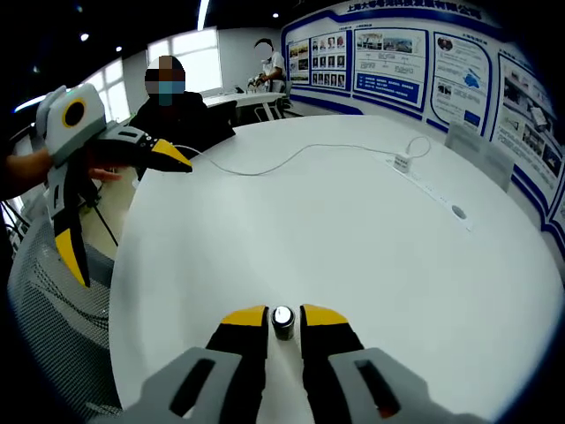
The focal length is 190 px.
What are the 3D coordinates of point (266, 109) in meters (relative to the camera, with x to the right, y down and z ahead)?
(-0.220, -1.243, 1.840)

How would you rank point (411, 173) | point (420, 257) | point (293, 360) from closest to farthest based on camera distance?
point (293, 360), point (420, 257), point (411, 173)

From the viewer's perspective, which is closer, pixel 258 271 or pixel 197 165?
pixel 258 271

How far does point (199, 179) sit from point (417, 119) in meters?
2.282

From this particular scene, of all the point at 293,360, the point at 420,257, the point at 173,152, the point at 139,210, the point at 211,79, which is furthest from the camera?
the point at 211,79

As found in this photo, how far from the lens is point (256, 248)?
0.217 m

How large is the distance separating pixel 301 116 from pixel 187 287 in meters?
4.326

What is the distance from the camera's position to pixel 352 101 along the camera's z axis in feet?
7.462

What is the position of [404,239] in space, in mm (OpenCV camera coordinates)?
(162, 29, 216)

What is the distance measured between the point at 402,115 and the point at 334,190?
2.238 m

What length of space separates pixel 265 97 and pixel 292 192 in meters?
1.947

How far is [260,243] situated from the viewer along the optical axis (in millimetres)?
223

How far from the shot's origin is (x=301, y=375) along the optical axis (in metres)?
0.113

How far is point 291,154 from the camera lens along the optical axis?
0.414m

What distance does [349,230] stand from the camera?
0.233 metres

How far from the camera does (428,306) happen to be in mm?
143

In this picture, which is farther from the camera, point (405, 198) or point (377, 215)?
point (405, 198)

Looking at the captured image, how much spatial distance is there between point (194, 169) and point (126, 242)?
9.14 inches

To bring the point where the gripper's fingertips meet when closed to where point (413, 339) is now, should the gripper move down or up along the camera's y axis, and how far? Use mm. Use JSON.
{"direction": "down", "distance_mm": 57}

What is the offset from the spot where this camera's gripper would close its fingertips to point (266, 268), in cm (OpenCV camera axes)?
(-2.5, -0.7, 7.1)

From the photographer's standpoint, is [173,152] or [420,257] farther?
[420,257]

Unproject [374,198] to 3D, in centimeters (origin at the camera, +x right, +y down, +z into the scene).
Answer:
(14.8, -3.4, 28.4)

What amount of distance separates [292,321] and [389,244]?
0.172m

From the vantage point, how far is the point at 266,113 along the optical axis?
2007 mm

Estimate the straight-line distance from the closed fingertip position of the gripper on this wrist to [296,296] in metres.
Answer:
0.048

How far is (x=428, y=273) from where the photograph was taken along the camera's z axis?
174 mm

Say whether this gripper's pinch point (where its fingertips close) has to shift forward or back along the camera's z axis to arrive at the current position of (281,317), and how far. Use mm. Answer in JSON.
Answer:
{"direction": "back", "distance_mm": 21}
